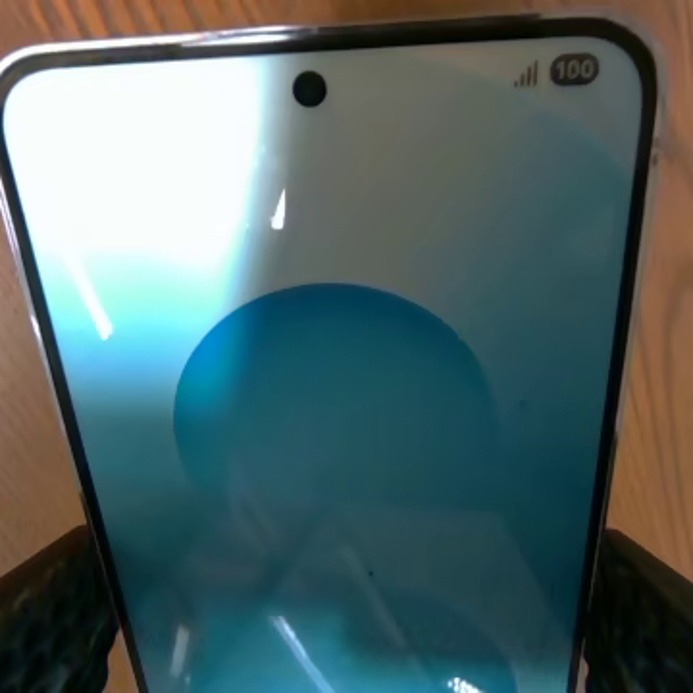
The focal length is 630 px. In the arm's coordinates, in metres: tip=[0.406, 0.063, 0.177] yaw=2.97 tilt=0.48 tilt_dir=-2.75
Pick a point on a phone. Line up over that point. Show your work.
Phone: pixel (324, 208)
Going straight down, the gripper lands at: (333, 569)
Offset right in the picture ~ -0.007 m
Offset up in the picture ~ 0.054 m
Picture right, in the arm's axes = (cos(yaw), sin(yaw)) = (cos(2.97), sin(2.97)) = (-0.985, 0.171)
Picture up, in the arm's axes = (-sin(yaw), cos(yaw)) = (-0.171, -0.985)
Move = offset right * picture right + offset up * picture up = -0.007 * (-0.985, 0.171) + 0.054 * (-0.171, -0.985) = (-0.002, -0.054) m
Target = tip + move = (0.406, 0.063) + (-0.002, -0.054) = (0.404, 0.009) m
Length of the move = sqrt((-0.002)**2 + (-0.054)**2) = 0.054 m
Already lined up (within 0.02 m)? 0.054 >= 0.02, so no
